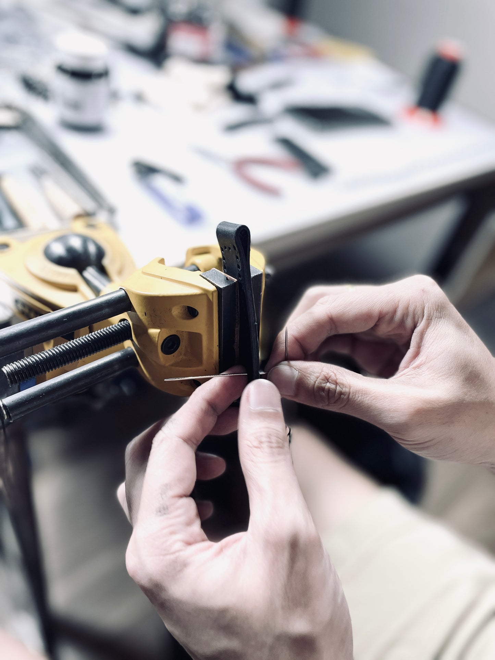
more distant: the black round knob or the black leather strap:
black round knob
pixel <139, 562> camera distance (m):
0.294
est. distance the black round knob near <75, 252> to the black leather strap near <247, 306> (m):
0.111
pixel <185, 465>-to-pixel <151, 206> depth gap (m):
0.205
3D distance between pixel <185, 465> and pixel <151, 206> (m):
0.264
Euclidean distance pixel <139, 562> to pixel <444, 413> (m):
0.172
camera-to-pixel <444, 413> distance (m):
0.345
